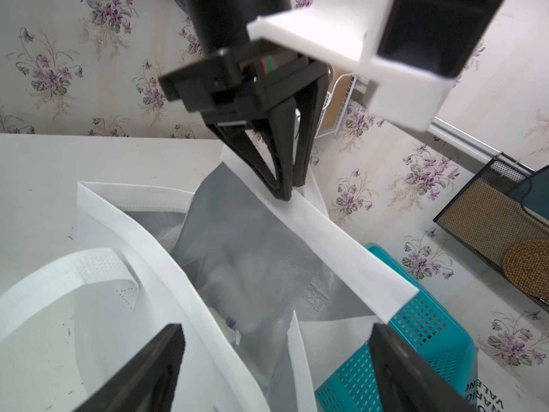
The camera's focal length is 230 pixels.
please estimate depth for the spot at (152,307)
In m, please. Leave out the unit.
0.16

Which is closer to the camera if you compare the spot at (114,56) and the spot at (156,313)?
spot at (156,313)

Estimate the camera's range to the spot at (345,66). In m, please. Leave out the unit.
0.10

Along the viewing direction, how far away is the spot at (443,29) (m)? Leave out the unit.
0.07

From where this photo was taken, how far away is the spot at (545,346) (m)? Leave out the unit.
0.45

How far does the camera sit from the spot at (283,142) (m)? Leave out the unit.
0.14

